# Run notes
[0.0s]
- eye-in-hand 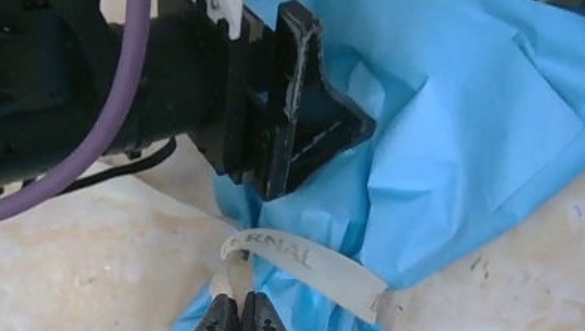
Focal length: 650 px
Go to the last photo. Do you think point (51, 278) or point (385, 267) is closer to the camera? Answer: Point (385, 267).
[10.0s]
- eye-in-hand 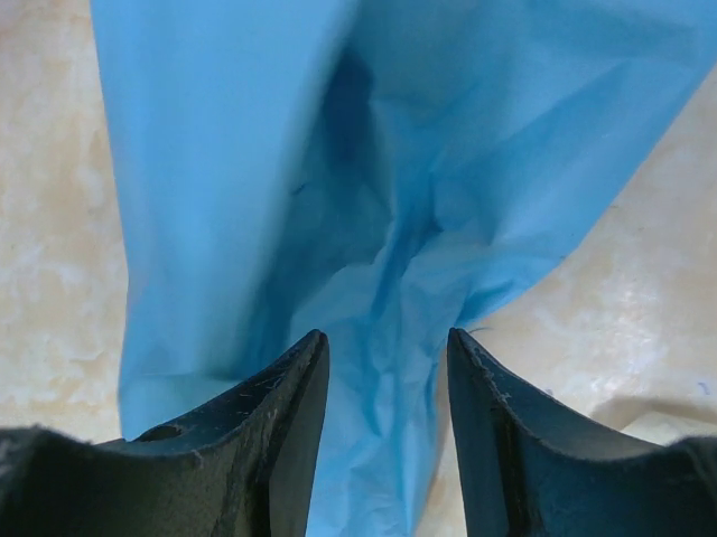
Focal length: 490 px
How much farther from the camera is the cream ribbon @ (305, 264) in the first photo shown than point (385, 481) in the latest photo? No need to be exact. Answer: 108 mm.
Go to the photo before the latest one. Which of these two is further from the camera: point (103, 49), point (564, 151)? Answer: Point (564, 151).
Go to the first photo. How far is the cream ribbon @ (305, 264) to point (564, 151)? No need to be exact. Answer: 151 mm.
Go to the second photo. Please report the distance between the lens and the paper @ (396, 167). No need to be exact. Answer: 200 mm.
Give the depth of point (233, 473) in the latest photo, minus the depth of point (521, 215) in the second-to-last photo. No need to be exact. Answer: -293 mm.
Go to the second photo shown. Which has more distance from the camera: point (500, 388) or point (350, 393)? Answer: Point (350, 393).
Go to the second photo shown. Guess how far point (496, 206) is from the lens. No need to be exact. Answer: 190 mm.
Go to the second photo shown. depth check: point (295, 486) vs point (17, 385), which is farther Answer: Point (17, 385).
